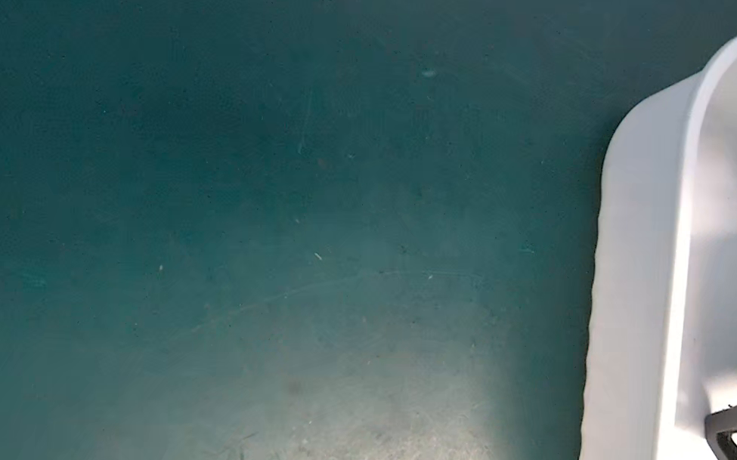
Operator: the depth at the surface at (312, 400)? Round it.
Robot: 20 cm.
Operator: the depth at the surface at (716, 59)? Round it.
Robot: 16 cm.
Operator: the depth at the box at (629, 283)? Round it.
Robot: 19 cm.
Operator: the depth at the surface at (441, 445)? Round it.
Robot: 21 cm.
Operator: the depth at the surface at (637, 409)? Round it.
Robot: 17 cm.
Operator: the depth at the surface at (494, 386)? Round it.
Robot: 22 cm.
